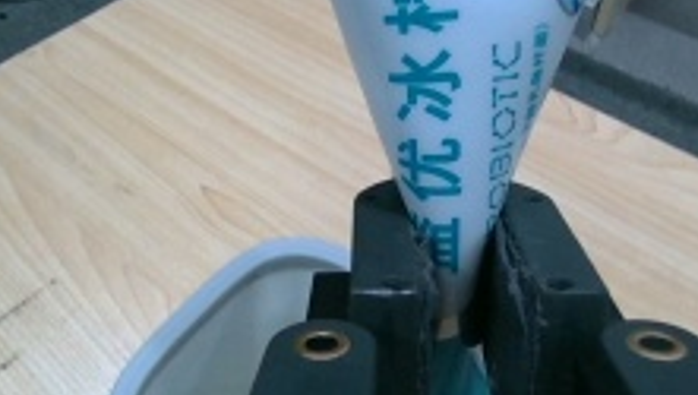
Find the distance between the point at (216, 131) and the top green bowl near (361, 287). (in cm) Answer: I don't see any top green bowl in this image.
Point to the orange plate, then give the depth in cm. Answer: This photo doesn't show any orange plate.
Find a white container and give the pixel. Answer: (194, 349)
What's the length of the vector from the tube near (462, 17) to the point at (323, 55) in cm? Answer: Close to 36 centimeters.
